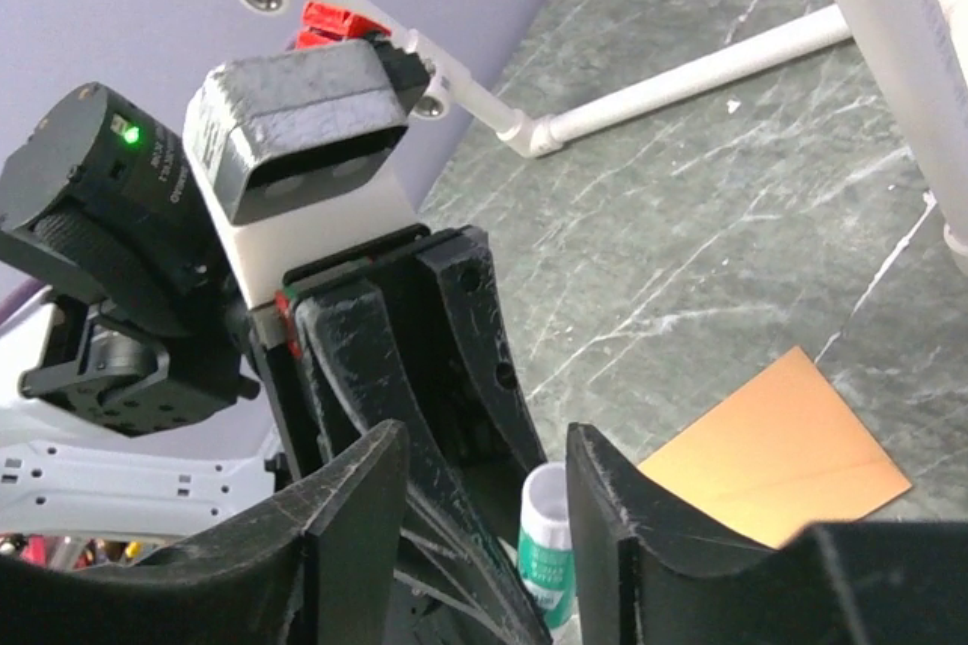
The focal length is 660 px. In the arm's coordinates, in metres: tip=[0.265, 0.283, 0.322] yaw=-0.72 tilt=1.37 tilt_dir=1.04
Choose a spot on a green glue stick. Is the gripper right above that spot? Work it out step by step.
Green glue stick: at (543, 559)
Spot straight below the gripper: (882, 560)
Error right in the picture ≈ -0.016 m
Error up in the picture ≈ -0.022 m
Picture right, in the arm's axes = (cos(yaw), sin(yaw)) = (cos(-0.72), sin(-0.72)) = (0.752, -0.659)
Picture up, in the arm's axes = (-sin(yaw), cos(yaw)) = (0.659, 0.752)
Move = error right × picture right + error up × picture up = -0.016 × (0.752, -0.659) + (-0.022) × (0.659, 0.752) = (-0.027, -0.006) m
Goal = tip + move = (0.265, 0.283) + (-0.027, -0.006) = (0.238, 0.277) m
Length of the move = √((-0.027)² + (-0.006)²) = 0.028 m
Lined up (within 0.02 m)? 0.028 ≥ 0.02, so no
